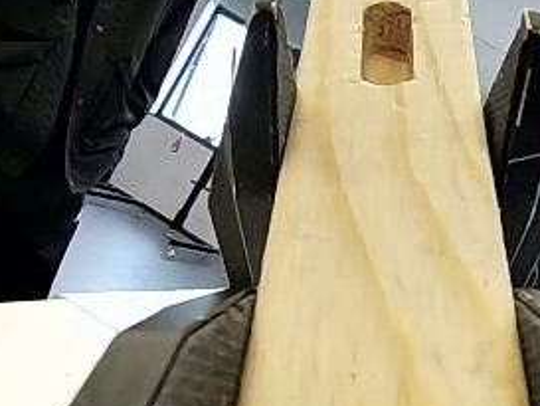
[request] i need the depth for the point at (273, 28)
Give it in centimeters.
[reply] 11.4
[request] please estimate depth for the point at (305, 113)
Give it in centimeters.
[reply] 11.6
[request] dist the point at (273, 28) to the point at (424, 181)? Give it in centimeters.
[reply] 3.9
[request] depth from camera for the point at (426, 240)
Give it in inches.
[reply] 3.6
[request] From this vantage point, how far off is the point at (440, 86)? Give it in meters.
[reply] 0.113
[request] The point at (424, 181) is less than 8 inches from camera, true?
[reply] yes
